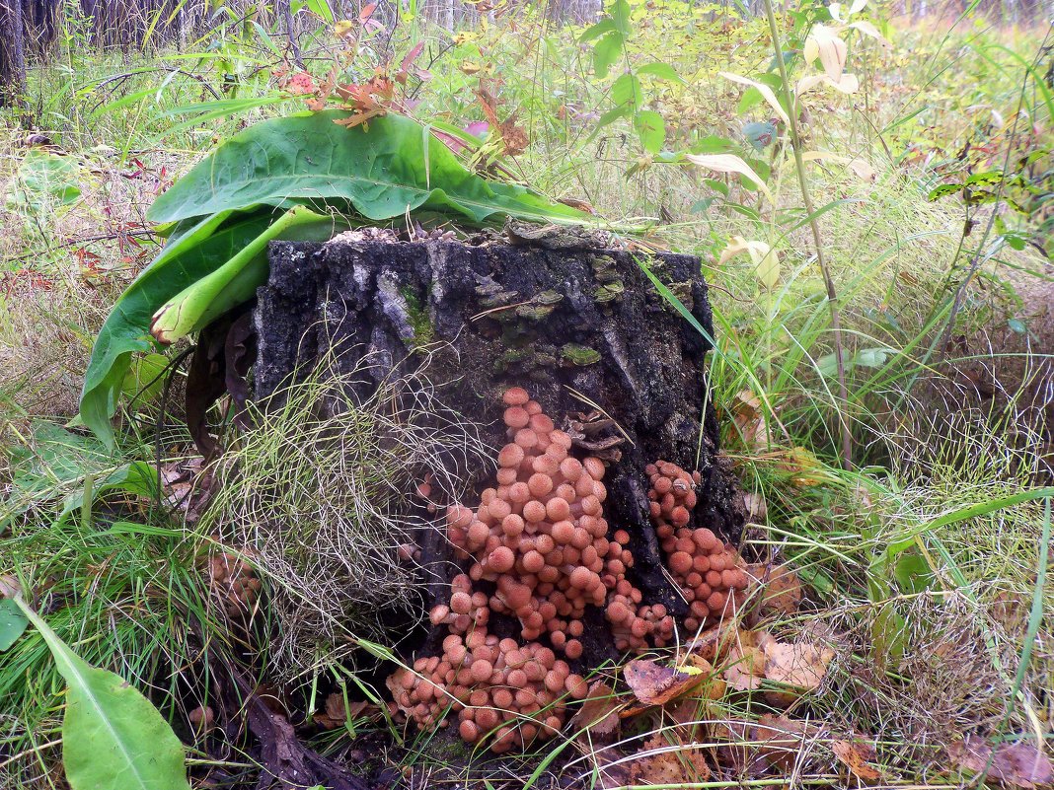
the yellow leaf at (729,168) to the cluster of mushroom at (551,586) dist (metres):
0.379
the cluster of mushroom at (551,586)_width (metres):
0.191
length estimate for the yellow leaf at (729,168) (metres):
0.078
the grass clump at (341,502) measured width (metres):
0.166
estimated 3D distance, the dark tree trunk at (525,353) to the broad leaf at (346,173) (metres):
0.228
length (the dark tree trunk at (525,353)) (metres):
0.383
